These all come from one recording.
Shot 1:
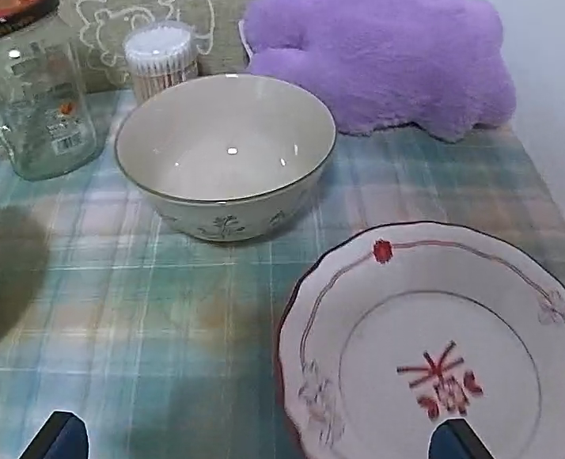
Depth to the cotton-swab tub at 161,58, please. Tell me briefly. Close to 341 millimeters.
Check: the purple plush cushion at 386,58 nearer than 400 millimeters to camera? Yep
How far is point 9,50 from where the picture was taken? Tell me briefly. Looks like 273 millimeters.
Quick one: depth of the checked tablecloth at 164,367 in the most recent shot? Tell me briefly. Looks like 244 millimeters.
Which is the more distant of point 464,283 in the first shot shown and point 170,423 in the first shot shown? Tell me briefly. Point 464,283 in the first shot shown is the farther one.
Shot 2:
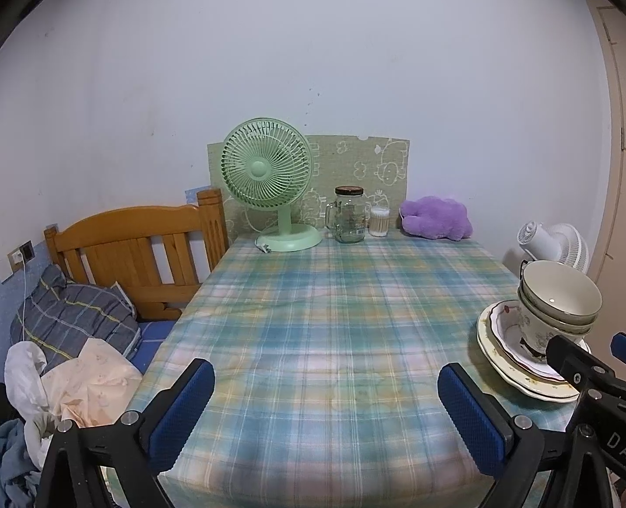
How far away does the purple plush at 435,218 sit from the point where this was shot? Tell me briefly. I'd say 702 millimeters.
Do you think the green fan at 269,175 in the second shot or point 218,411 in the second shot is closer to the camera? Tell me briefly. It's point 218,411 in the second shot.
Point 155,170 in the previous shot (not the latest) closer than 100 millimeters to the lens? Nope
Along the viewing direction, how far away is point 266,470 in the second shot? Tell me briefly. Somewhere near 185 millimeters.
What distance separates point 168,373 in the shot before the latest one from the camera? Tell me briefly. Roughly 242 millimeters.
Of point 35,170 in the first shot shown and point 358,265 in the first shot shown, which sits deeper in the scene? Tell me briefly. Point 35,170 in the first shot shown lies farther out.
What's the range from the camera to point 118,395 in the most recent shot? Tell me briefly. Estimated at 401 millimeters.
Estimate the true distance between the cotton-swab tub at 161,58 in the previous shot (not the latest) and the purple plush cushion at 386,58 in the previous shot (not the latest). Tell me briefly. That's roughly 166 millimeters.
